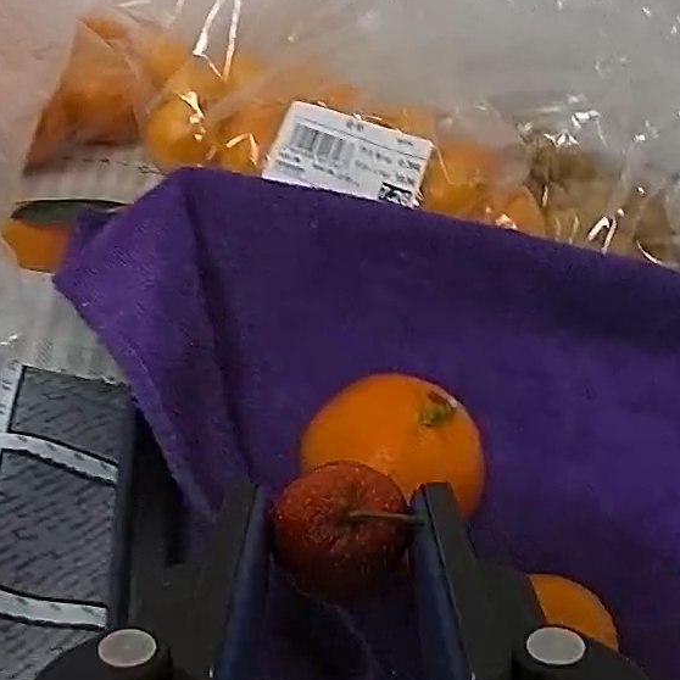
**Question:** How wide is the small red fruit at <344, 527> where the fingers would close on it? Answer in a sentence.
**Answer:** The small red fruit at <344, 527> is roughly 2.2 centimeters across.

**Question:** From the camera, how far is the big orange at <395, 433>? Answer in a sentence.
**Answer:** The distance between the lens and the big orange at <395, 433> is 15.9 centimeters.

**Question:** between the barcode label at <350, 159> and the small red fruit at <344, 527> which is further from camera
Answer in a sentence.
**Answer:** Of the barcode label at <350, 159> and the small red fruit at <344, 527>, the one sitting further away is the barcode label.

